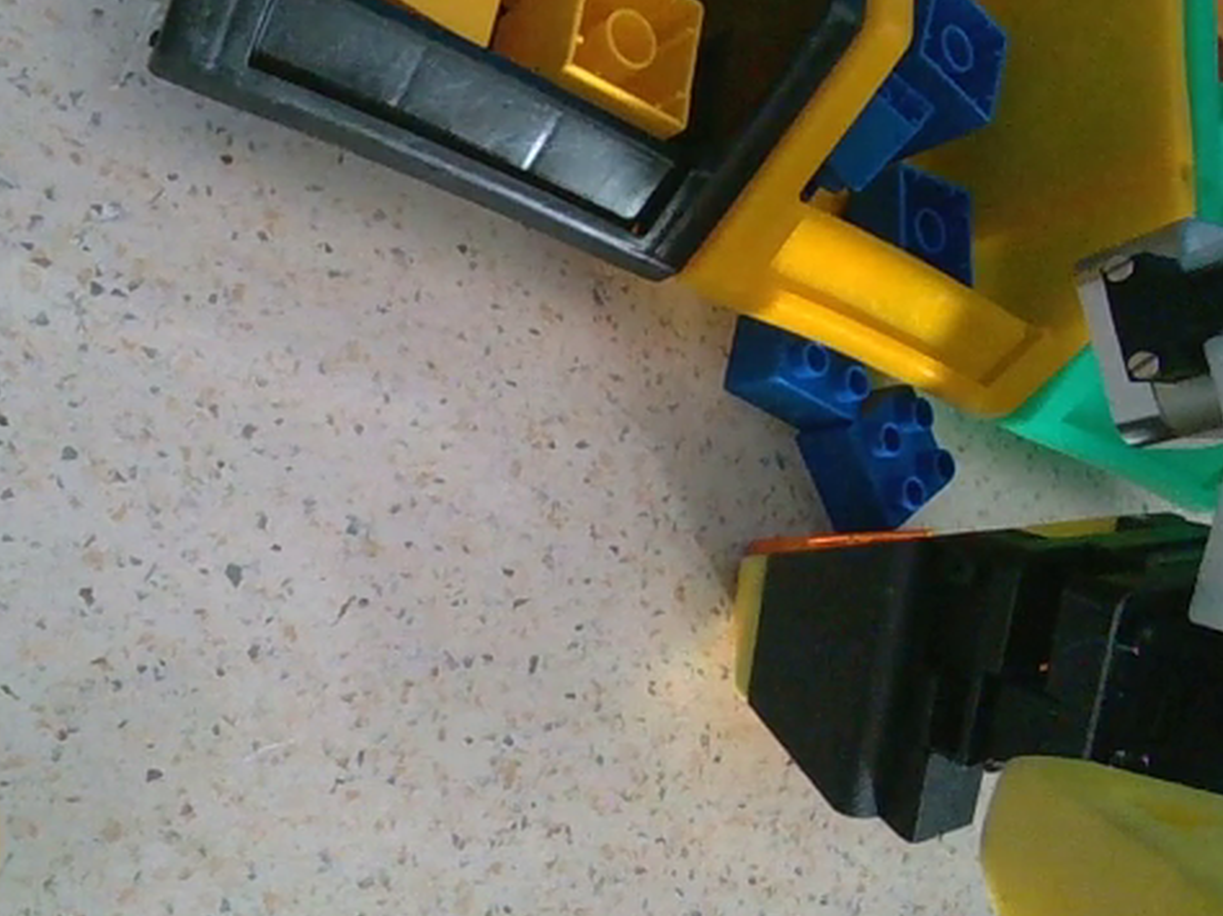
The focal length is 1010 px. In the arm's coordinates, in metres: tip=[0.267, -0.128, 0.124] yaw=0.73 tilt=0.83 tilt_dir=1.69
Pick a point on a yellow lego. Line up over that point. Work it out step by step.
Yellow lego: at (605, 27)
Where the gripper would land: (165, 708)
Error right in the picture ≈ 0.070 m
Error up in the picture ≈ 0.138 m
Picture right, in the arm's axes = (cos(yaw), sin(yaw)) = (cos(0.73), sin(0.73)) = (0.745, 0.667)
Picture up, in the arm's axes = (-sin(yaw), cos(yaw)) = (-0.667, 0.745)
Move = error right × picture right + error up × picture up = 0.070 × (0.745, 0.667) + 0.138 × (-0.667, 0.745) = (-0.040, 0.150) m
Target = tip + move = (0.267, -0.128) + (-0.040, 0.150) = (0.227, 0.022) m
Length of the move = √((-0.040)² + 0.150²) = 0.155 m
Lined up before moving (within 0.02 m)? 0.155 ≥ 0.02, so no
